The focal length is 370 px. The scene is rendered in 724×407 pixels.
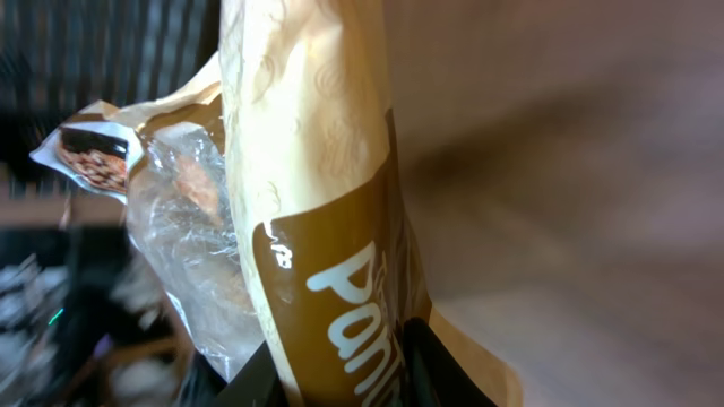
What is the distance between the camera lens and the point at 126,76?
401mm

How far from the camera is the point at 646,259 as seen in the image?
180 mm

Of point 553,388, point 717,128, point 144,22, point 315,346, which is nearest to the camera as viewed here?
point 315,346

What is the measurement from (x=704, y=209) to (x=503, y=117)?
0.356ft

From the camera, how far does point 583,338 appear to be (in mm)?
199

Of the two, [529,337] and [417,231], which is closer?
[529,337]

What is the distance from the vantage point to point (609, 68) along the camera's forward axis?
0.19 meters

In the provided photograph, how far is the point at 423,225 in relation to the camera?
0.27 metres

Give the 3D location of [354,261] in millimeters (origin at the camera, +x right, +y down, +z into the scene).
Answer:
(-1, 10, 64)

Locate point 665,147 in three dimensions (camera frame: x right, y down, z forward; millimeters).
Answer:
(148, -26, 175)

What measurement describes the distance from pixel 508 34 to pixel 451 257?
0.15m

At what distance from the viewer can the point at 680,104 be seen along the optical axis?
17.1 cm

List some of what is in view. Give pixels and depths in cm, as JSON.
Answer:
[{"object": "bag", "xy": [307, 204], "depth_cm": 6.0}]

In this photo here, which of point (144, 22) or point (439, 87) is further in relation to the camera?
point (144, 22)

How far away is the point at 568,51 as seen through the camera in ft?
0.67

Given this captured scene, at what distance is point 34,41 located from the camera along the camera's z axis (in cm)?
34.4

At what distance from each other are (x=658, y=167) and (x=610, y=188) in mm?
22
